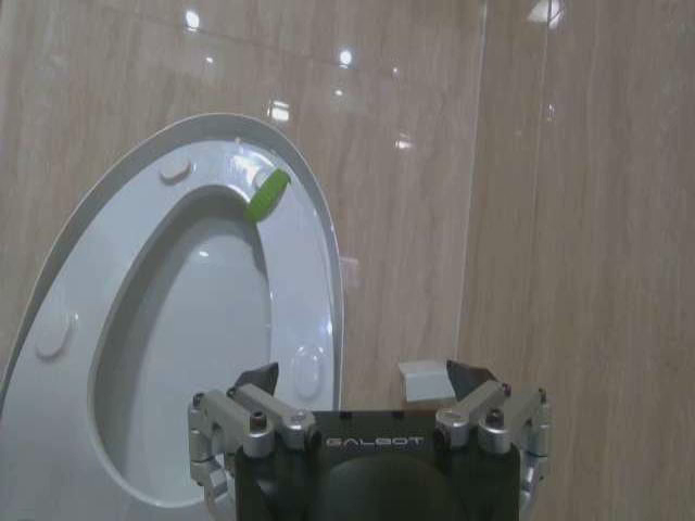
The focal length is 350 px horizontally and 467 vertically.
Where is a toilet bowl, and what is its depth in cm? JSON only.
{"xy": [167, 293], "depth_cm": 48.8}
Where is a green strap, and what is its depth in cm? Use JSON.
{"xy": [264, 201], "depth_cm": 47.5}
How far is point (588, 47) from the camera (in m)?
0.480
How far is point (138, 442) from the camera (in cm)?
44.9
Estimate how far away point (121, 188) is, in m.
0.477
